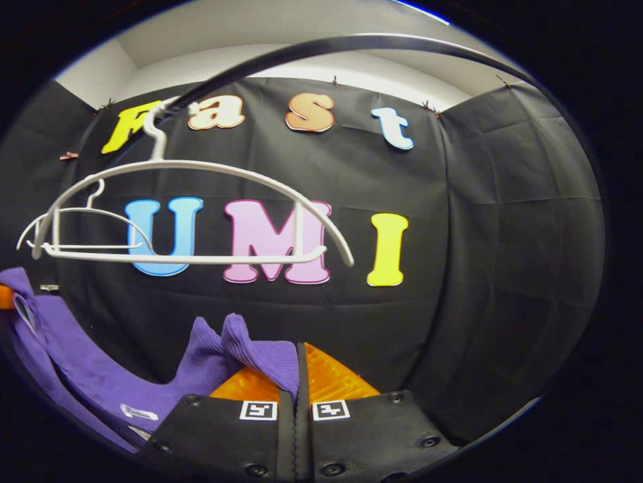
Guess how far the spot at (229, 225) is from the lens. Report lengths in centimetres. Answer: Close to 64.6 centimetres.
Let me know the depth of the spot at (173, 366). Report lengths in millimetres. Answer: Roughly 550 millimetres.
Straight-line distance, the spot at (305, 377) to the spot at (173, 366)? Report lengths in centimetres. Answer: The distance is about 86.4 centimetres.
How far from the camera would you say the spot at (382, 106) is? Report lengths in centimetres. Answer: Looks like 84.5 centimetres.
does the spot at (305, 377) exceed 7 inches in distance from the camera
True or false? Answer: False.
